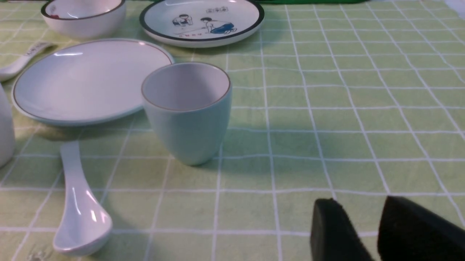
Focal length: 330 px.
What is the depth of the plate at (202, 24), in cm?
49.0
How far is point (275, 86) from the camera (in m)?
0.403
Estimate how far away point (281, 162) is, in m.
0.308
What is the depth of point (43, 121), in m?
0.328
